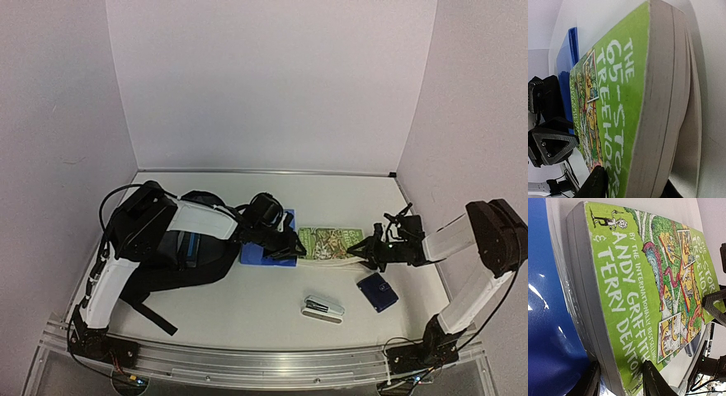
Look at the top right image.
Now find how far point (538, 172) is from the book near (624, 90).
A: 937 millimetres
B: 478 millimetres
C: 244 millimetres
Answer:
A
In this picture, how far from the camera is the book near (624, 90)?
A: 66 millimetres
B: 109 millimetres
Answer:
A
I want to know how far point (590, 177) is from the camera.
A: 19 millimetres
B: 74 millimetres
C: 37 millimetres
D: 9 millimetres
Answer:
B
How much extra distance from the camera does point (548, 31) have compared with point (583, 79)?
A: 459 millimetres
B: 298 millimetres
Answer:
A
